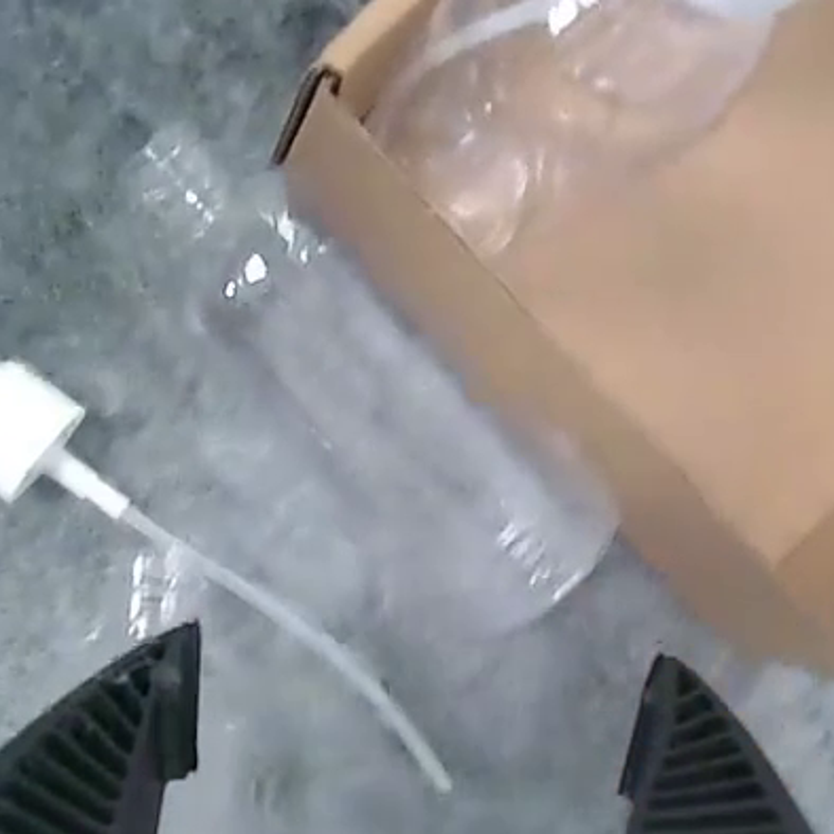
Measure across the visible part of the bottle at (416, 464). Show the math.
Physical span ≈ 12.3 cm
Endpoints: (157, 228), (562, 597)
Span in the image = √((562 − 157)² + (597 − 228)²) = 548 px
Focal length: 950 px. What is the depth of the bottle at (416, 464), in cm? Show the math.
Distance from the camera = focal length × physical span / span in the image = 950 × 12.3 / 548 = 21.3 cm
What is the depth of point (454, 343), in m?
0.21
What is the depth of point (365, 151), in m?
0.17
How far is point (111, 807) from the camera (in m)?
0.10
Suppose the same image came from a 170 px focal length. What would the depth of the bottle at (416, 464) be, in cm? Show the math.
Distance from the camera = focal length × physical span / span in the image = 170 × 12.3 / 548 = 3.8 cm
